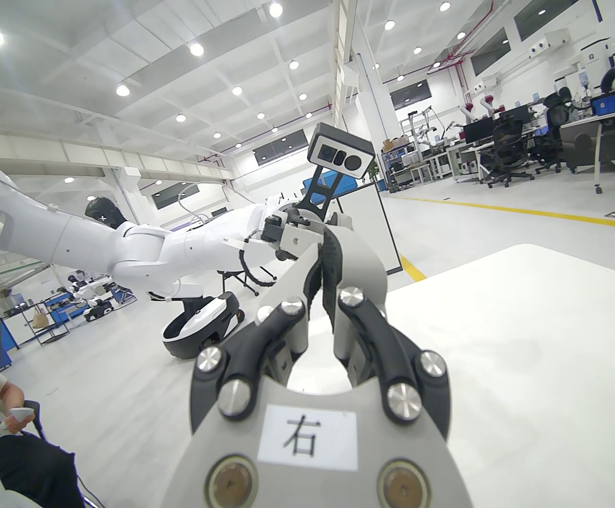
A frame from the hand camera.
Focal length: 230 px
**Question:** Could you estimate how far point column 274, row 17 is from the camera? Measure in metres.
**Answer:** 3.406 metres

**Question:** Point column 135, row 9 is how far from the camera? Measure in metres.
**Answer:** 2.459 metres

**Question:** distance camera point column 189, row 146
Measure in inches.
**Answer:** 246.8 inches

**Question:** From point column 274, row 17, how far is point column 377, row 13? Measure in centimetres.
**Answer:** 212.8 centimetres

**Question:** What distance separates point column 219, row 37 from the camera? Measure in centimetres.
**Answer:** 338.2 centimetres

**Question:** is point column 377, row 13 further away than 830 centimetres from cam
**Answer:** no

